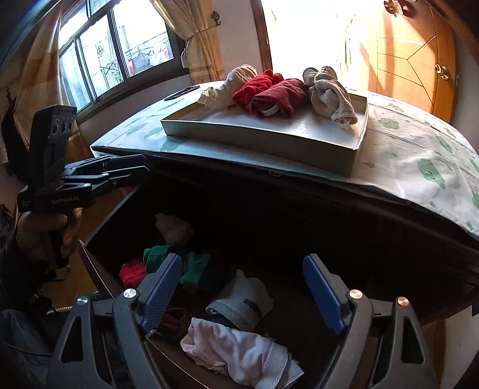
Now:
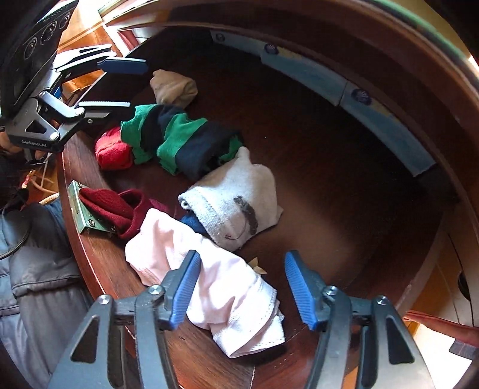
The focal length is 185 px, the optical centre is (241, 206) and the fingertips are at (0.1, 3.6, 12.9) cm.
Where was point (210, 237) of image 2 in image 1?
[235, 326]
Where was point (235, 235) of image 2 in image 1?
[250, 321]
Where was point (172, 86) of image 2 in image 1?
[177, 229]
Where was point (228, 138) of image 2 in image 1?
[226, 265]
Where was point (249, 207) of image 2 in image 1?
[254, 304]
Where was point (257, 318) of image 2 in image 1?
[280, 364]
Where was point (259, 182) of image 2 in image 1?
[255, 288]
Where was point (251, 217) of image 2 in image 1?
[256, 309]
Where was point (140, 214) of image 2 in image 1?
[185, 322]
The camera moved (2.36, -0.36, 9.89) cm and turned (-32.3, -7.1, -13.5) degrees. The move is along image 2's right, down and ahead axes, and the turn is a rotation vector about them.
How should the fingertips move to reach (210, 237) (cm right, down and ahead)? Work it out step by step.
Match in image 1: (235, 326)
Lens distortion: too large to triangulate
Depth ≈ 13.5 cm
Right of the camera = (x - centre x) * depth / focal length = (210 - 241) * 13.5 / 185 = -2.3 cm
Down from the camera = (y - centre y) * depth / focal length = (237 - 206) * 13.5 / 185 = 2.3 cm
Offset = (right, down, depth) - fingertips = (-2.3, 2.3, 13.5) - (0.1, 3.6, 12.9) = (-2.4, -1.3, 0.6) cm
Between the fingers? maybe
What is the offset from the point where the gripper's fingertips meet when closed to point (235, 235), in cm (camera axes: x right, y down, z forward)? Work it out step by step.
Match in image 1: (250, 321)
Lens distortion: too large to triangulate
Depth ≈ 14.0 cm
Right of the camera = (x - centre x) * depth / focal length = (235 - 241) * 14.0 / 185 = -0.5 cm
Down from the camera = (y - centre y) * depth / focal length = (235 - 206) * 14.0 / 185 = 2.2 cm
Offset = (right, down, depth) - fingertips = (-0.5, 2.2, 14.0) - (0.1, 3.6, 12.9) = (-0.6, -1.4, 1.1) cm
Between the fingers? maybe
